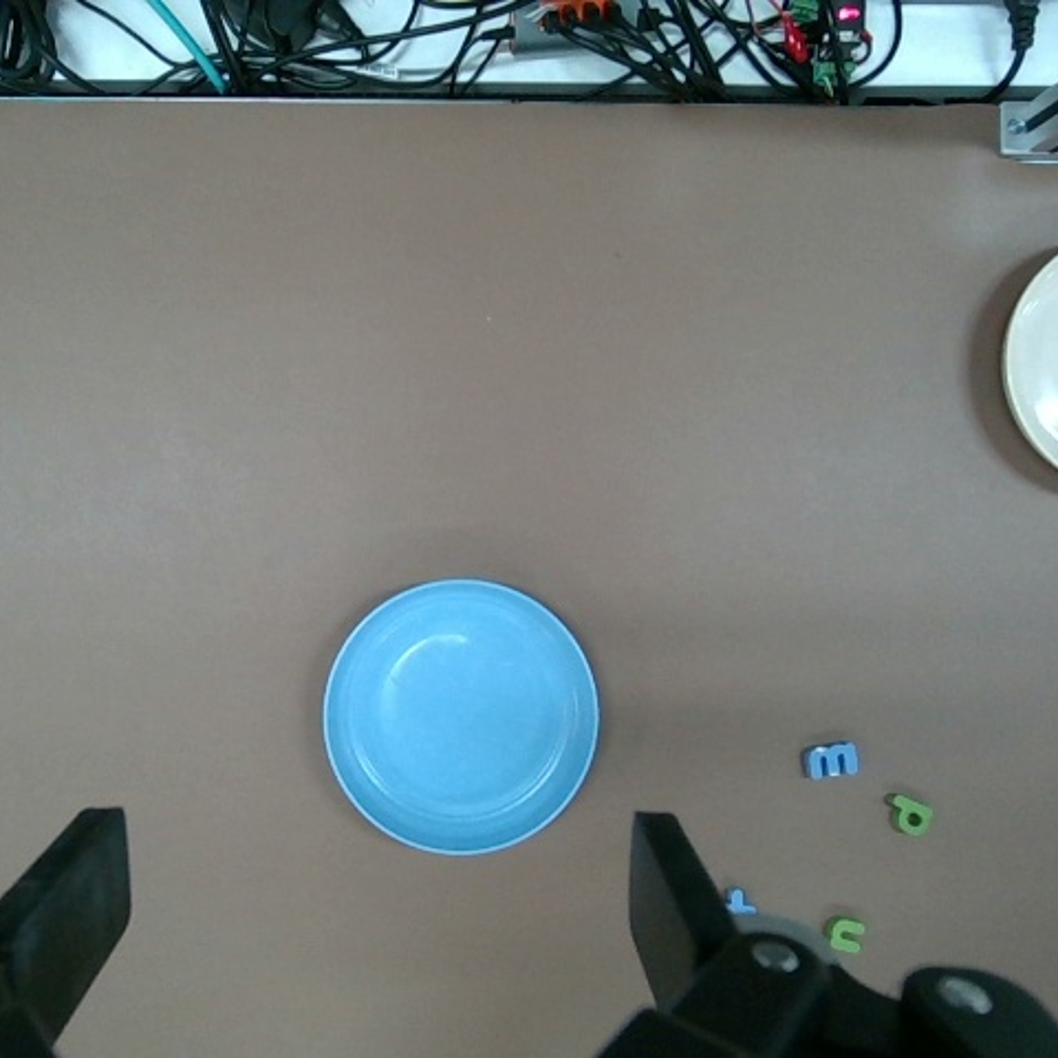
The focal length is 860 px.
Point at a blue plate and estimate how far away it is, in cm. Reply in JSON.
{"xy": [461, 693], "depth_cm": 63.8}
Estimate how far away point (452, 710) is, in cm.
63.8
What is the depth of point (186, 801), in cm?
63.7
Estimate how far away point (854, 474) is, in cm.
65.9
